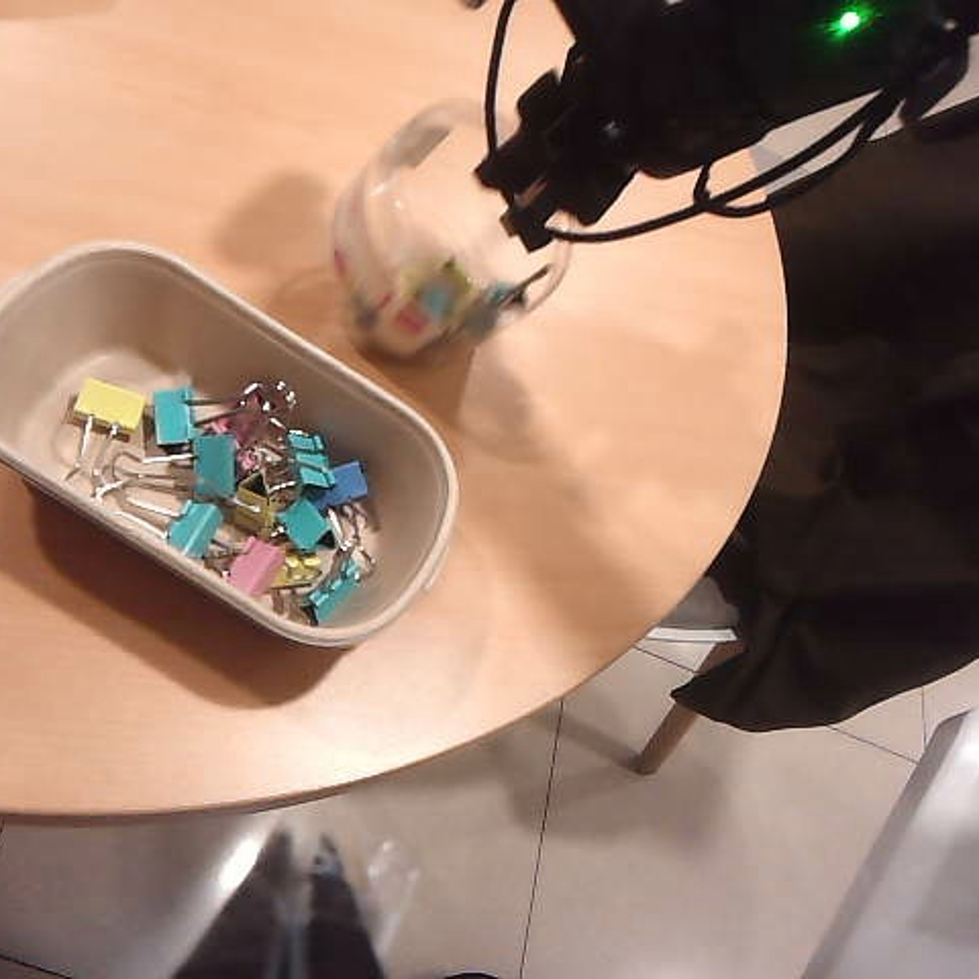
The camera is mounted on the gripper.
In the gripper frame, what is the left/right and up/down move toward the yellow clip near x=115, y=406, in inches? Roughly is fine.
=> You'd move 4 inches to the left and 3 inches down.
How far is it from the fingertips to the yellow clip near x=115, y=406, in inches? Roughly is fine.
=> Something like 12 inches.
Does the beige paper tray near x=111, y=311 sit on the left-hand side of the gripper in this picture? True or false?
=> true
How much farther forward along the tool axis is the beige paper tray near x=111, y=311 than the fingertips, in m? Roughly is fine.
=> 0.30 meters along the approach axis.
